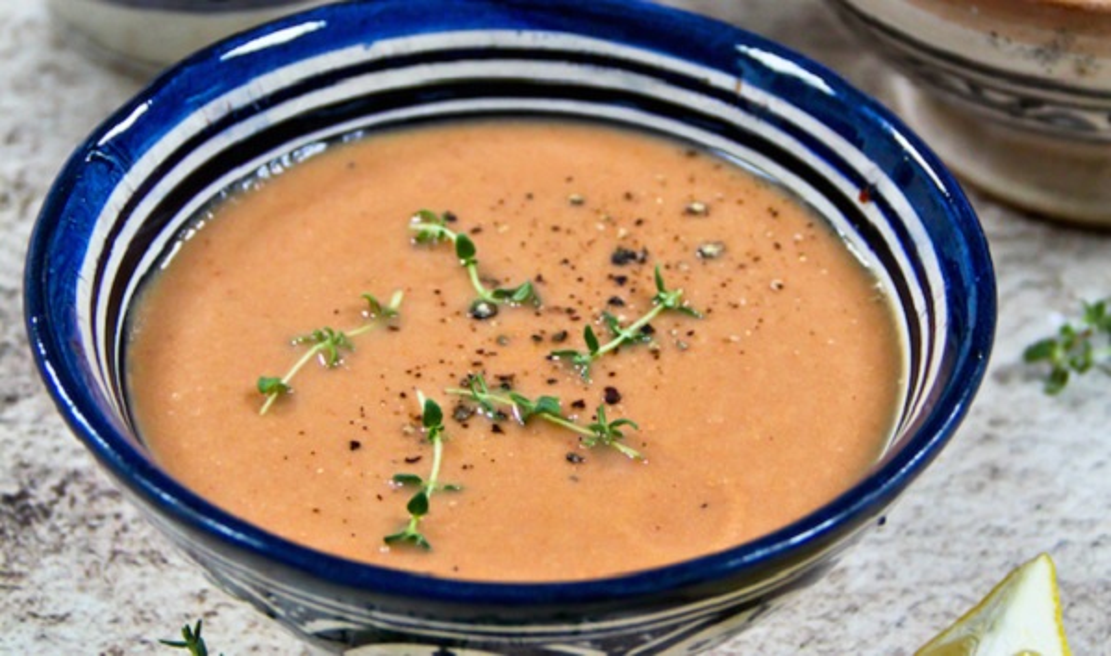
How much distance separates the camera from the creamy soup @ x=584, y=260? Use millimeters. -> It's 455 mm away.
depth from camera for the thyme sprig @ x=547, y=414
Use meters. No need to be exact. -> The thyme sprig @ x=547, y=414 sits about 0.42 m away.
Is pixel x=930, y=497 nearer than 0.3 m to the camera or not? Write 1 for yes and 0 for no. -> 0
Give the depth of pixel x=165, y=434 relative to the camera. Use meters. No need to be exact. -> 0.42 m from the camera.
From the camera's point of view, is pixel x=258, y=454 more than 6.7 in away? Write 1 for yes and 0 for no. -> 1
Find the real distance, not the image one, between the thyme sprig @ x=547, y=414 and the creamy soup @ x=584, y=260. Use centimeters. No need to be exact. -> The distance is about 5 cm.
